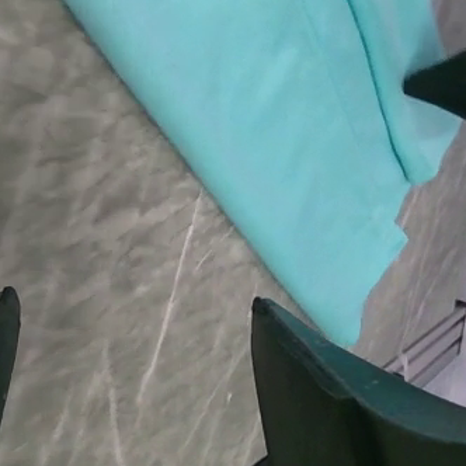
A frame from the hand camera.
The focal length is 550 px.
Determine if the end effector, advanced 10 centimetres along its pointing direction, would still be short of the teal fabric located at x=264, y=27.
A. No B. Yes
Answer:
B.
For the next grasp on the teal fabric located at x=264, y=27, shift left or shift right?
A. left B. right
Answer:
B.
